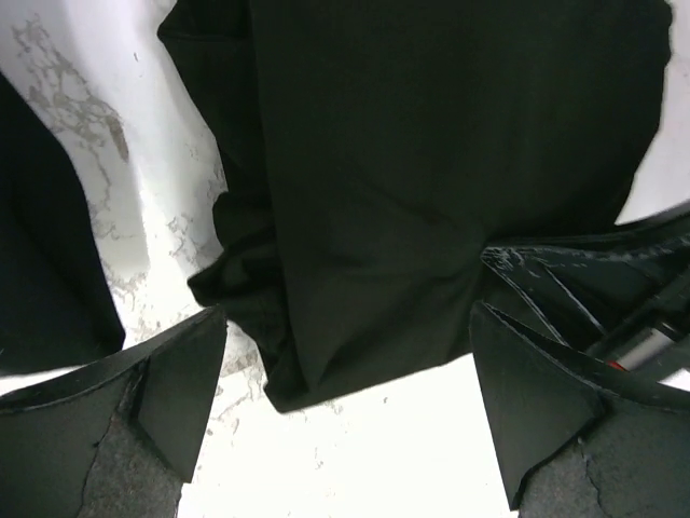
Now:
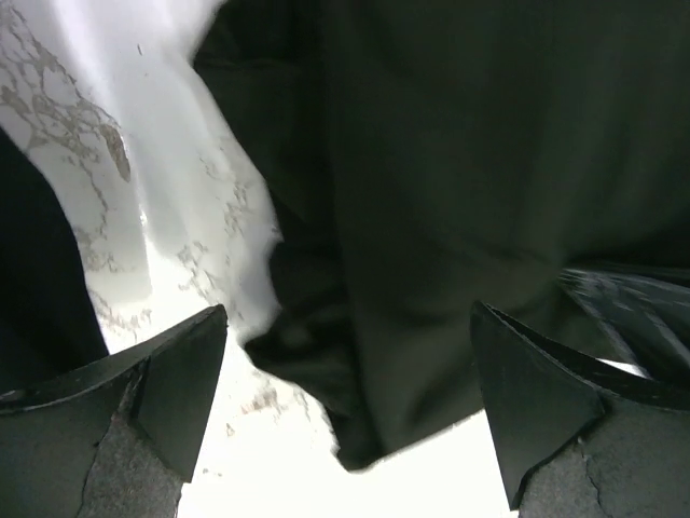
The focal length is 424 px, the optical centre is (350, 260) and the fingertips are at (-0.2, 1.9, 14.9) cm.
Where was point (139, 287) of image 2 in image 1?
[137, 253]
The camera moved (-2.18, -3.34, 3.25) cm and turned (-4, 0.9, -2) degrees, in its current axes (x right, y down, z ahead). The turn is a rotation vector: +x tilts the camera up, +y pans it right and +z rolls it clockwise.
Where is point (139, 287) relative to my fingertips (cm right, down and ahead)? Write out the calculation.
Match in image 1: (137, 253)
Lens distortion: small
Corrected for the turn = (137, 253) rotated by (4, -0.9, 2) degrees = (129, 215)
Shift in y = 215 - 287 = -72 px
Pixels from centre = 215 - 260 = -45 px
Depth = (focal length * move down - pixels from centre * move ahead) / shift = (424 * (-3.34) - (-45) * 3.25) / (-72) = (-1416.16 - (-146.25)) / (-72) = -1269.91 / (-72) = 17.6 cm
Right of the camera = (x - centre x) * depth / focal length = (139 - 350) * 17.6 / 424 = -8.8 cm
Down from the camera = (y - centre y) * depth / focal length = (287 - 260) * 17.6 / 424 = 1.1 cm
Offset = (right, down, depth) - fingertips = (-8.8, 1.1, 17.6) - (-0.2, 1.9, 14.9) = (-8.6, -0.8, 2.7) cm
Is that point where the fingertips would close? no
